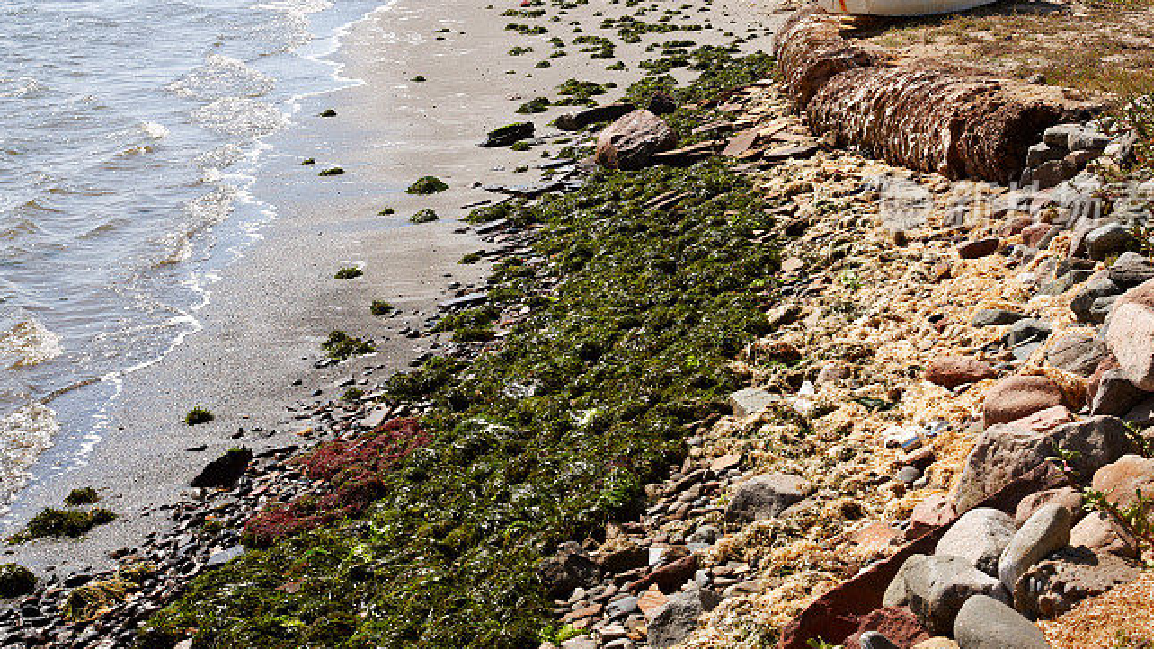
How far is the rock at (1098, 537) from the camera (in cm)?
511.3
